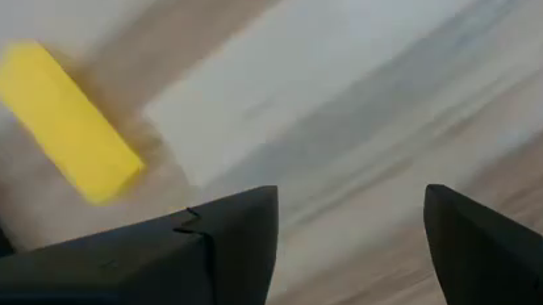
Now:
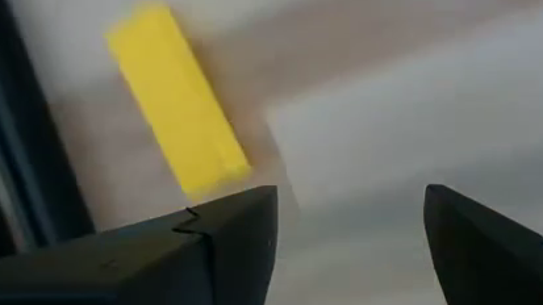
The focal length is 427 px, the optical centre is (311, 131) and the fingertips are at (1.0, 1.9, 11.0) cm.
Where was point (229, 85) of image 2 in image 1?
[108, 96]
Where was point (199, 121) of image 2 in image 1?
[88, 136]
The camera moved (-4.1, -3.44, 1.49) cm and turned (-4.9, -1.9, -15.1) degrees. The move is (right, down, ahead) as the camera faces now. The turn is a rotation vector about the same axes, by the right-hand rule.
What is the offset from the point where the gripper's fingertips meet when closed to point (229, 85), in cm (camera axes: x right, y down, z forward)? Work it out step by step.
In image 1: (108, 96)
Lens distortion: small
Corrected for the turn = (108, 96) rotated by (4.9, 1.9, 15.1) degrees = (143, 10)
Disparity in x = 143 - 229 = -86 px
Pixels from centre = 143 - 311 = -168 px
Depth = (focal length * move right - pixels from centre * move ahead) / disparity = (427 * (-4.1) - (-168) * 1.49) / (-86) = (-1750.7 - (-250.32)) / (-86) = -1500.38 / (-86) = 17.4 cm
Right of the camera = (x - centre x) * depth / focal length = (229 - 311) * 17.4 / 427 = -3.3 cm
Down from the camera = (y - centre y) * depth / focal length = (85 - 131) * 17.4 / 427 = -1.9 cm
Offset = (right, down, depth) - fingertips = (-3.3, -1.9, 17.4) - (1.0, 1.9, 11.0) = (-4.3, -3.8, 6.4) cm
Between the fingers? no
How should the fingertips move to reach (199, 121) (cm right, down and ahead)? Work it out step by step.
In image 1: (88, 136)
Lens distortion: small
Corrected for the turn = (88, 136) rotated by (4.9, 1.9, 15.1) degrees = (115, 44)
Disparity in x = 115 - 199 = -84 px
Pixels from centre = 115 - 311 = -196 px
Depth = (focal length * move right - pixels from centre * move ahead) / disparity = (427 * (-4.1) - (-196) * 1.49) / (-84) = (-1750.7 - (-292.04)) / (-84) = -1458.66 / (-84) = 17.4 cm
Right of the camera = (x - centre x) * depth / focal length = (199 - 311) * 17.4 / 427 = -4.6 cm
Down from the camera = (y - centre y) * depth / focal length = (121 - 131) * 17.4 / 427 = -0.4 cm
Offset = (right, down, depth) - fingertips = (-4.6, -0.4, 17.4) - (1.0, 1.9, 11.0) = (-5.6, -2.3, 6.4) cm
Between the fingers? no
